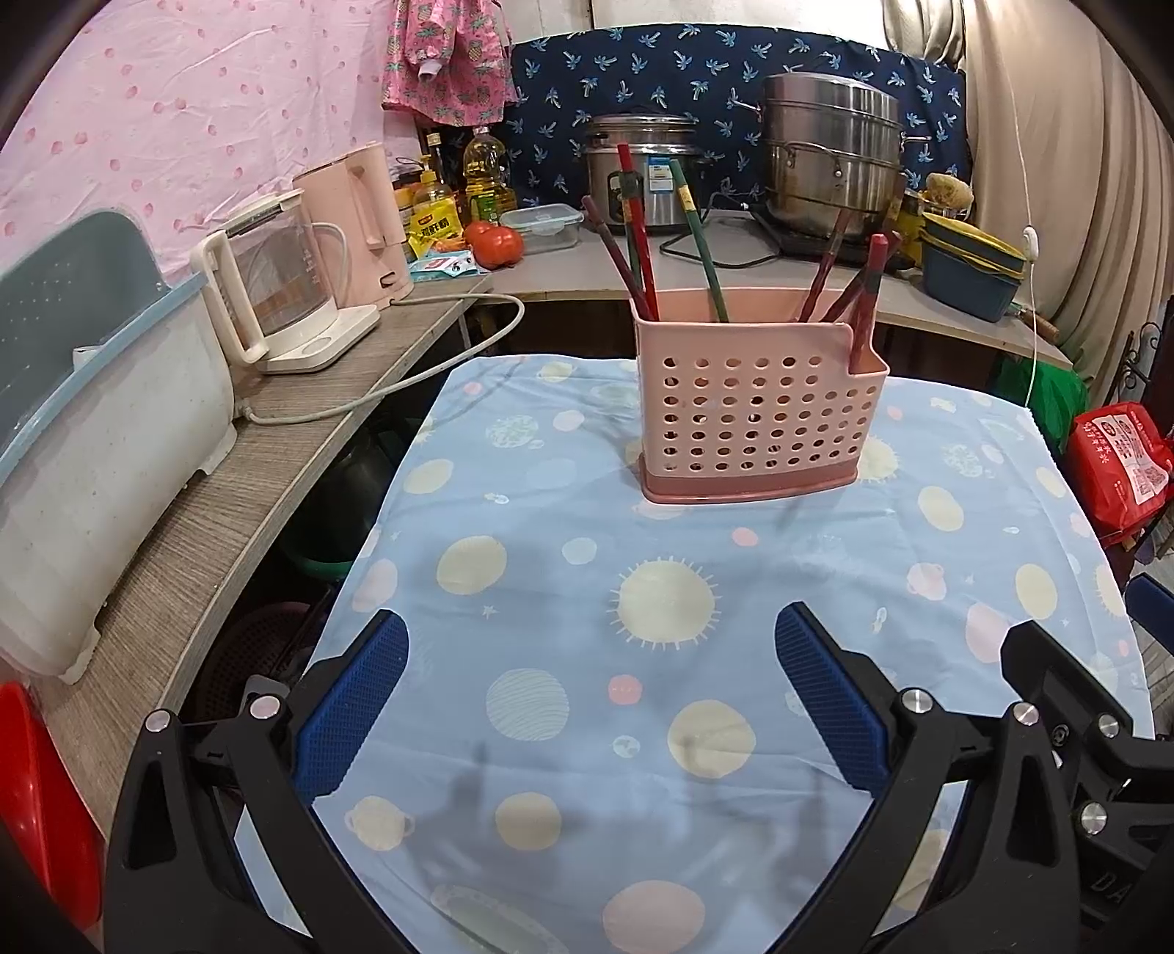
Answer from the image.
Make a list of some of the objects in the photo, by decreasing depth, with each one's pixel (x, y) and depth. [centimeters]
cooking oil bottle: [488, 194], 82.7 cm
red tomato: [494, 246], 69.9 cm
stainless steel steamer pot: [832, 144], 52.5 cm
glass electric kettle: [269, 297], 41.3 cm
pink plastic utensil holder: [764, 403], 27.9 cm
chopstick: [632, 202], 25.0 cm
chopstick: [848, 296], 22.2 cm
chopstick: [862, 321], 21.3 cm

